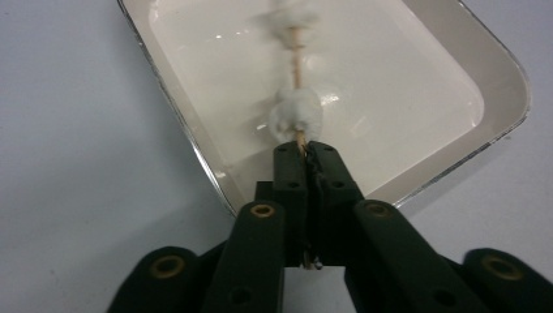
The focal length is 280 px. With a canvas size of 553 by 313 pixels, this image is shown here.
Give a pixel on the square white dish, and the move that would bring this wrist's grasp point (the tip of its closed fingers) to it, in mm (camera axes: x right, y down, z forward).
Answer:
(496, 72), offset (99, -49, 25)

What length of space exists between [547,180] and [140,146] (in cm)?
18.6

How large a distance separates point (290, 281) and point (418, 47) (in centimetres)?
13.6

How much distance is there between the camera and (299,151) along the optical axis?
0.099 metres

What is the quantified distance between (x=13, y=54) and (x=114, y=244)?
9.7cm

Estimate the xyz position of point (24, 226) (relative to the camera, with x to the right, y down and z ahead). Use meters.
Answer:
(-0.089, 0.024, 0.099)

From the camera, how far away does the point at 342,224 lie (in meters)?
0.078

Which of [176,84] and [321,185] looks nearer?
[321,185]

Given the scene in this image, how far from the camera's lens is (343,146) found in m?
0.125

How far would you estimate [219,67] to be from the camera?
0.132m

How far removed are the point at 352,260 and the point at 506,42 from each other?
176mm

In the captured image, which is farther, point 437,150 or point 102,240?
point 437,150

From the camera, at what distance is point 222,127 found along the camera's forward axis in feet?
0.398

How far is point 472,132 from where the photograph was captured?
136 mm

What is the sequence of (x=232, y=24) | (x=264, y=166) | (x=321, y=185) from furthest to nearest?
(x=232, y=24), (x=264, y=166), (x=321, y=185)

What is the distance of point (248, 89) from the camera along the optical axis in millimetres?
130

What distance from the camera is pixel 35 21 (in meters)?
0.130

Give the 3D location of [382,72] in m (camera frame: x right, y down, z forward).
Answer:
(0.054, -0.043, 0.143)

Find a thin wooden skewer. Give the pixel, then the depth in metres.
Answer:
[296, 61], 0.138 metres
